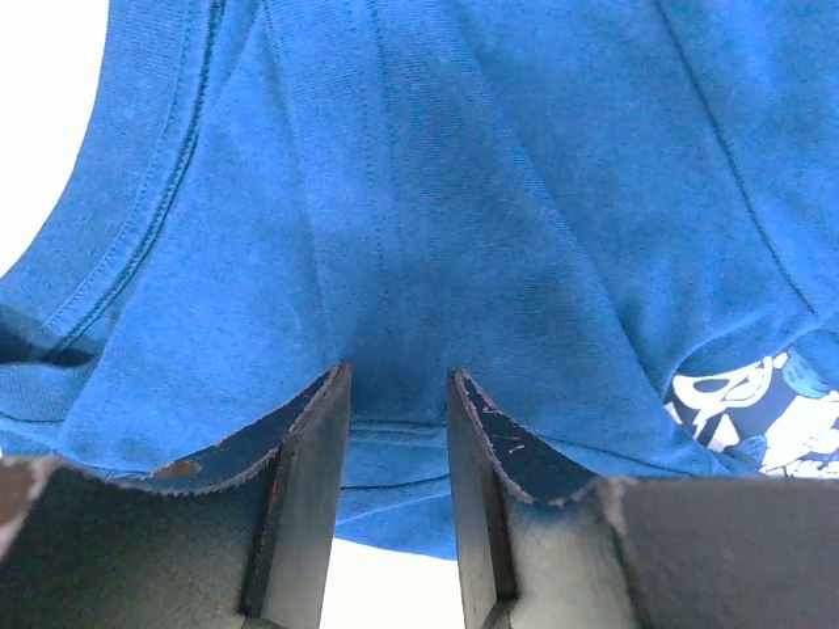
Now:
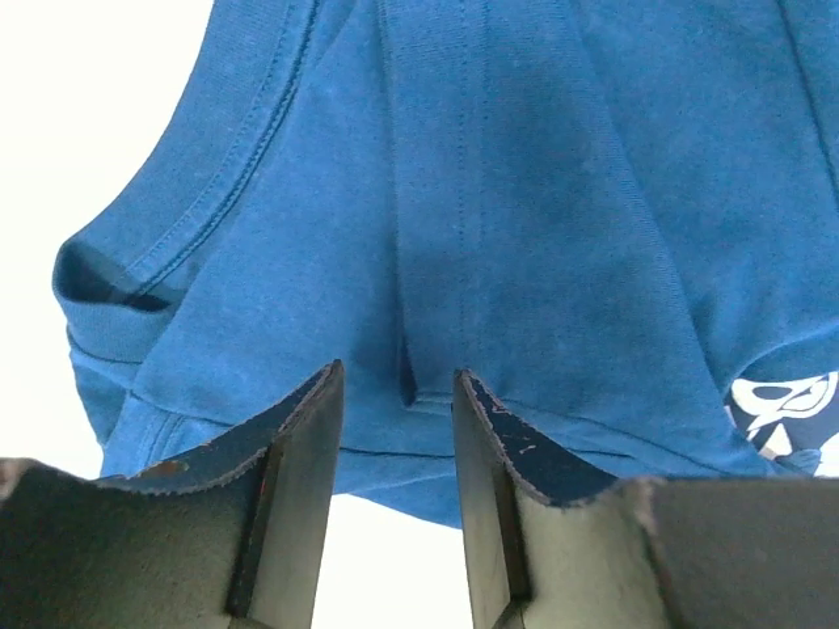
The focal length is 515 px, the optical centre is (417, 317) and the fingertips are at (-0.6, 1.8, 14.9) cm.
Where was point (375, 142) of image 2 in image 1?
[284, 175]
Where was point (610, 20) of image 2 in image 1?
[505, 39]
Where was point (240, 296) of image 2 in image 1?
[163, 341]
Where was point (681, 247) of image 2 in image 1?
[600, 253]
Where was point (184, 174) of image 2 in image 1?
[94, 223]
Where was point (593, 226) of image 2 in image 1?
[511, 240]
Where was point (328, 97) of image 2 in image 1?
[231, 134]
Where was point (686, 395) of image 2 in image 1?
[624, 398]
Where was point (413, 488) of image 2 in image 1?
[367, 520]
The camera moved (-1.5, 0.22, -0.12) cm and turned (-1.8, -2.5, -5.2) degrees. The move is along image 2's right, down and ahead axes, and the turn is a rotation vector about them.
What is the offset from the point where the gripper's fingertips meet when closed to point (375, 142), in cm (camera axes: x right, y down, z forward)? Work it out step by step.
Same point in image 1: (284, 175)
Lens distortion: small
With the camera's turn undone = (284, 175) rotated by (1.8, 2.5, 5.2) degrees = (321, 148)
Shift in x = 321 − 375 = -54 px
Pixels from centre = 321 − 417 = -96 px
Depth = (focal length × move right − pixels from centre × move ahead) ÷ shift = (515 × (-1.5) − (-96) × (-0.12)) ÷ (-54) = (-772.5 − 11.52) ÷ (-54) = -784.02 ÷ (-54) = 14.5 cm
Right of the camera = (x − centre x) × depth ÷ focal length = (375 − 417) × 14.5 ÷ 515 = -1.2 cm
Down from the camera = (y − centre y) × depth ÷ focal length = (142 − 317) × 14.5 ÷ 515 = -4.9 cm
Offset = (right, down, depth) − fingertips = (-1.2, -4.9, 14.5) − (-0.6, 1.8, 14.9) = (-0.6, -6.7, -0.4) cm
Is that point where the fingertips would close? no
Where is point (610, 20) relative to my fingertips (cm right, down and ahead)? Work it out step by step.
Same point in image 1: (505, 39)
Lens distortion: small
With the camera's turn undone = (505, 39) rotated by (1.8, 2.5, 5.2) degrees = (556, 25)
Shift in x = 556 − 610 = -54 px
Pixels from centre = 556 − 417 = 139 px
Depth = (focal length × move right − pixels from centre × move ahead) ÷ shift = (515 × (-1.5) − 139 × (-0.12)) ÷ (-54) = (-772.5 − (-16.68)) ÷ (-54) = -755.82 ÷ (-54) = 14.0 cm
Right of the camera = (x − centre x) × depth ÷ focal length = (610 − 417) × 14.0 ÷ 515 = 5.2 cm
Down from the camera = (y − centre y) × depth ÷ focal length = (20 − 317) × 14.0 ÷ 515 = -8.1 cm
Offset = (right, down, depth) − fingertips = (5.2, -8.1, 14.0) − (-0.6, 1.8, 14.9) = (5.8, -9.9, -0.9) cm
Is that point where the fingertips would close? no
